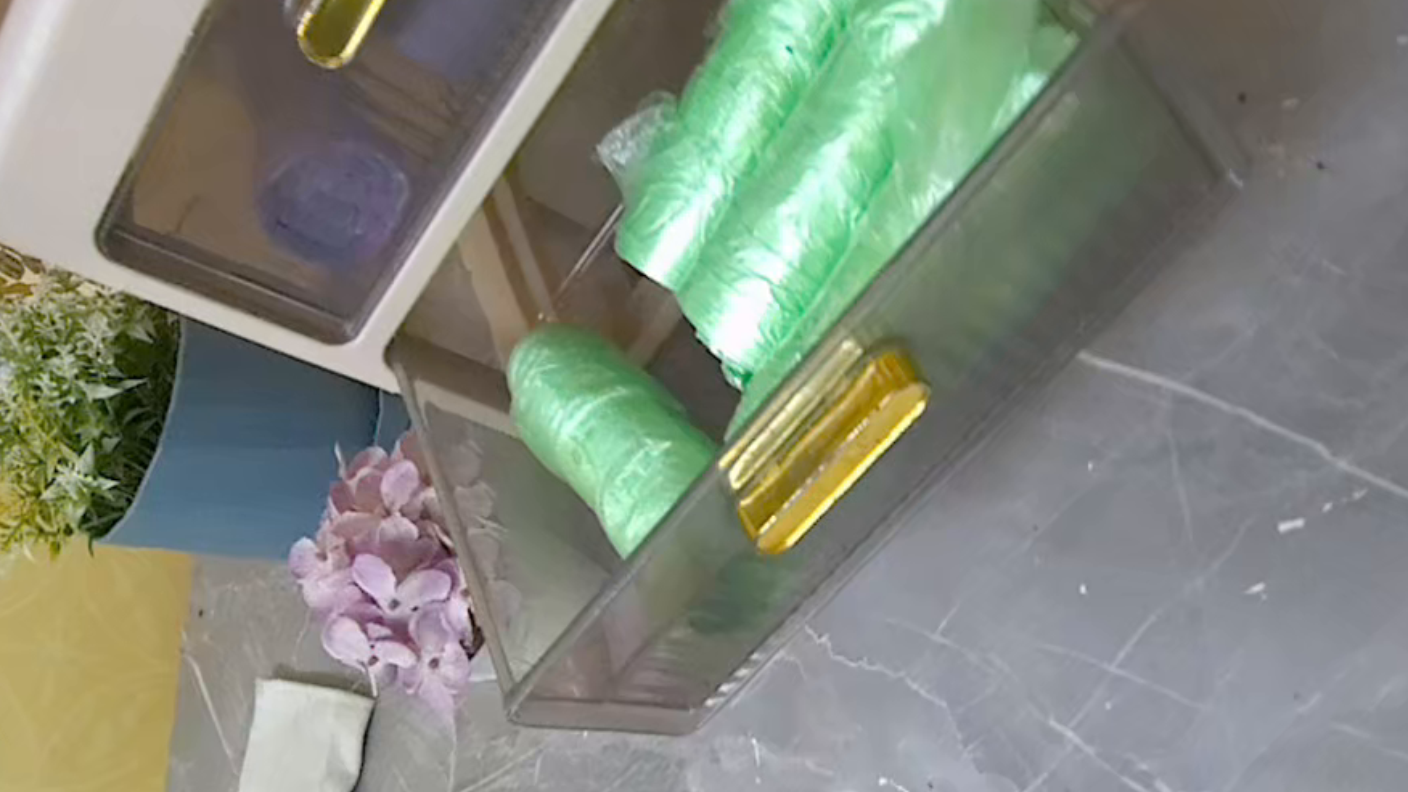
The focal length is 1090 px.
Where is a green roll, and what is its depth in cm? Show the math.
Position in the image: (600, 418)
Opposite edges: (550, 470), (652, 380)
Apparent size = sqrt((652 - 550)^2 + (470 - 380)^2) = 136 px
Actual size: about 3.6 cm
Distance from the camera = focal length * actual size / apparent size = 1090 * 3.6 / 136 = 28.9 cm
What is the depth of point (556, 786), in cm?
45.6
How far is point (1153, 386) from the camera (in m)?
0.315
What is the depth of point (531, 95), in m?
0.267
